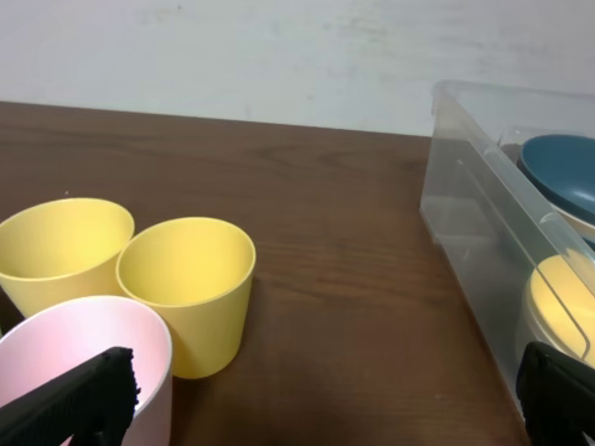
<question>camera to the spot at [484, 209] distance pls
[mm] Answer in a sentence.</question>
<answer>By my estimate, the spot at [484, 209] is 290 millimeters from the camera.</answer>
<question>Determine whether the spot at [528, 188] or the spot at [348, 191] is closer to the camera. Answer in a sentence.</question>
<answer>Of the spot at [528, 188] and the spot at [348, 191], the lower depth value goes to the spot at [528, 188].</answer>
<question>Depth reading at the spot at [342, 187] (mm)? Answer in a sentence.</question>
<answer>The spot at [342, 187] has a depth from the camera of 475 millimeters.</answer>
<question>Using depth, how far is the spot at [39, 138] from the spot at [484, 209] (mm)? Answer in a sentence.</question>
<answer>The distance of the spot at [39, 138] from the spot at [484, 209] is about 521 millimeters.</answer>
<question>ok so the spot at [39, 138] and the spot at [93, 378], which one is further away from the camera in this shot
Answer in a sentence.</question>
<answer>Of the spot at [39, 138] and the spot at [93, 378], the more distant from the viewpoint is the spot at [39, 138].</answer>
